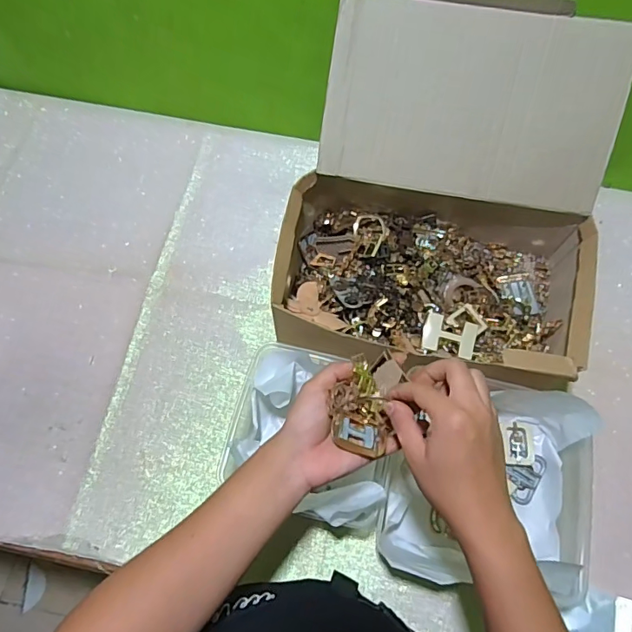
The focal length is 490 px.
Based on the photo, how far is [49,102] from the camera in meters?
0.77

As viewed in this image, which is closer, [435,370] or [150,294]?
[435,370]

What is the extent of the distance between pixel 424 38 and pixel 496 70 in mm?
86

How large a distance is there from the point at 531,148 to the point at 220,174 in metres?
0.41

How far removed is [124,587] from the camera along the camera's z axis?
329 millimetres

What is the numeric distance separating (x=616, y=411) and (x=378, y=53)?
0.50 meters

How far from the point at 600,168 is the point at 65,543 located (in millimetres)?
699

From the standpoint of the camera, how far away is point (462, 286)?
0.60m

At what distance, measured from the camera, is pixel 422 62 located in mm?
552

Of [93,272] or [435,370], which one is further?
[93,272]

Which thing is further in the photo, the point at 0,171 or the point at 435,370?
the point at 0,171

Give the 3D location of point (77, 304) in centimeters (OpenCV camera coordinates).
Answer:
(-30.1, -1.5, 62.4)

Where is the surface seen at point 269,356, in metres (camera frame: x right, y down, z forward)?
(-0.051, 0.045, 0.539)

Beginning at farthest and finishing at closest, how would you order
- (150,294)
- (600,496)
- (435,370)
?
1. (150,294)
2. (600,496)
3. (435,370)

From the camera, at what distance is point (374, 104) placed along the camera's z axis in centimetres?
56.2

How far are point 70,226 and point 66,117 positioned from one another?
0.20 m

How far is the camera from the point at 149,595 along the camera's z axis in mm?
325

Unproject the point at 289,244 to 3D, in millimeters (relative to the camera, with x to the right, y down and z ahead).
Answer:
(-29, -79, 545)

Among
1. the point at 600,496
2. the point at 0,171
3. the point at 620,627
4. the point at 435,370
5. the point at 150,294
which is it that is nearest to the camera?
the point at 435,370

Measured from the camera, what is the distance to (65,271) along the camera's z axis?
645 millimetres

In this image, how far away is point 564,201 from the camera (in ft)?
1.83

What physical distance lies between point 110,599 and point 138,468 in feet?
0.75

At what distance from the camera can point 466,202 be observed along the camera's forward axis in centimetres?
60.8
